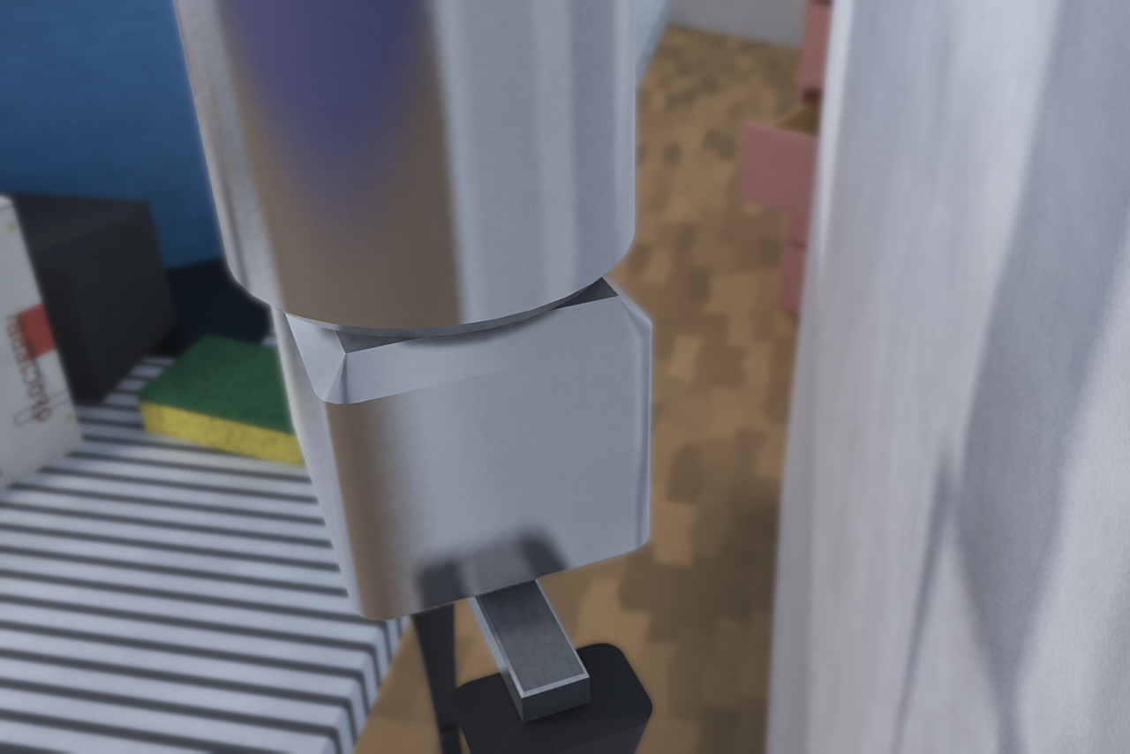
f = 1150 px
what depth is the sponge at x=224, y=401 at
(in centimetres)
62.6 cm

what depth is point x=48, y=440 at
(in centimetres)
62.1 cm

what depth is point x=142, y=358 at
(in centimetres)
71.1 cm

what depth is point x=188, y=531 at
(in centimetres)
57.7 cm

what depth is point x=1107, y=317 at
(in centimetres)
15.3 cm

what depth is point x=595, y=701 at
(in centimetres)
16.3 cm

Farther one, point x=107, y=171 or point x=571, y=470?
Point x=107, y=171

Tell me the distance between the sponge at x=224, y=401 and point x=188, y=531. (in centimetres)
8.1 cm

